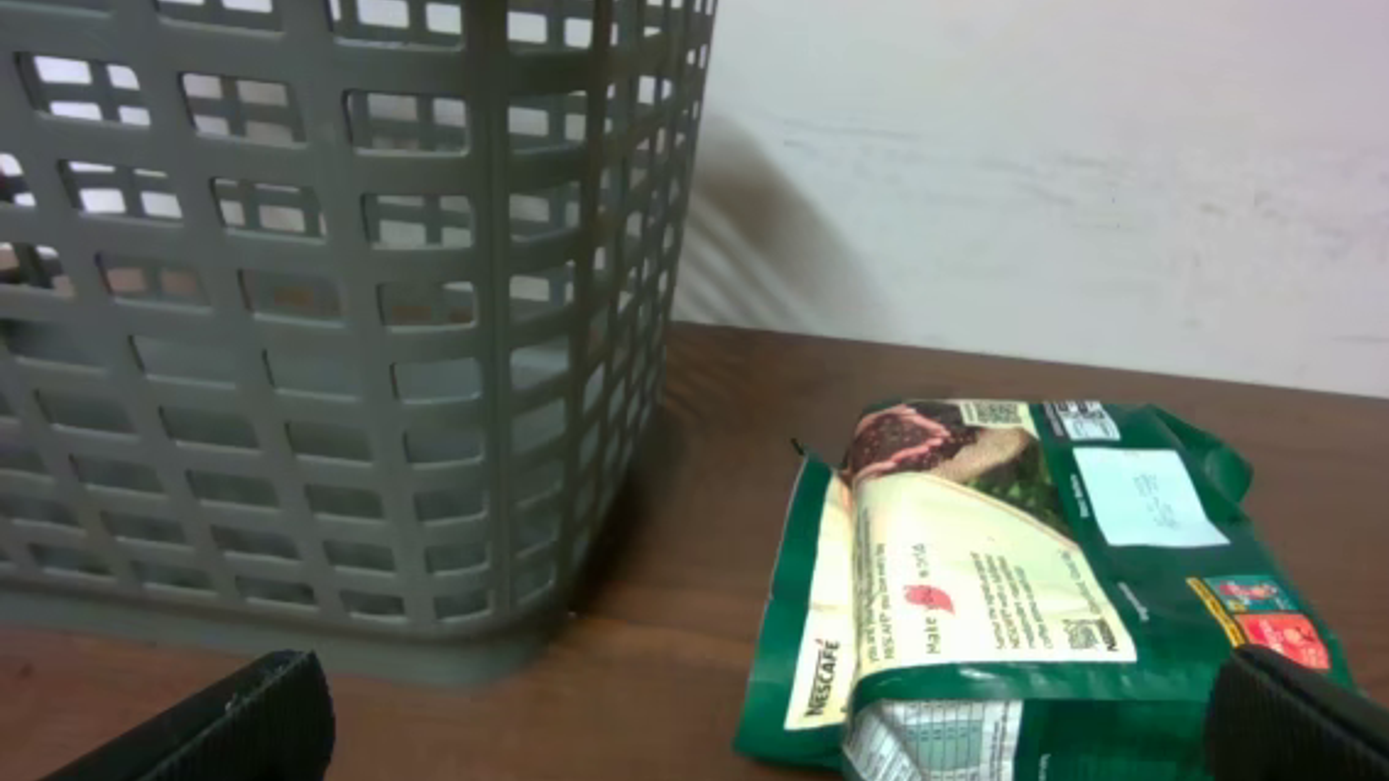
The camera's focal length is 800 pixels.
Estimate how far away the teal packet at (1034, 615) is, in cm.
26.7
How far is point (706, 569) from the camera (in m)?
0.374
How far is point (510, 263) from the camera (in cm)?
20.2
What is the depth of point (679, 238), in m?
0.370
